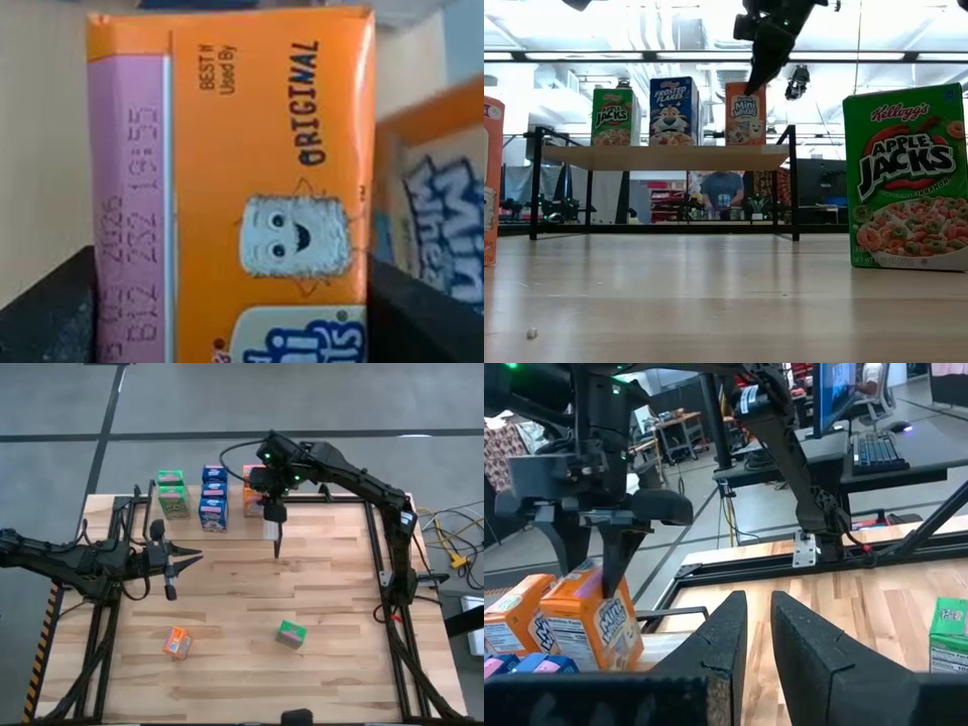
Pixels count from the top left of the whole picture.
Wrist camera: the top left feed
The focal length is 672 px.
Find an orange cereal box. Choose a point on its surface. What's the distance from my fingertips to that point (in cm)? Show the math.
Where the fingertips would meet: pixel (239, 283), depth ≈ 10.9 cm
Orange cereal box: pixel (231, 246), depth ≈ 8.6 cm
Ahead = object depth - fingertip depth = 8.6 - 10.9 = -2.3 cm
Right of the fingertips ≈ -0.3 cm
Down from the fingertips ≈ -0.9 cm
Straight-line distance = √(ahead² + right² + down²) = √((-2.3)² + (-0.3)² + (-0.9)²) = 2.5 cm
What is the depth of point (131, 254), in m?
0.087
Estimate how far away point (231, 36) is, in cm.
9.1
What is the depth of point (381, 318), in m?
0.086
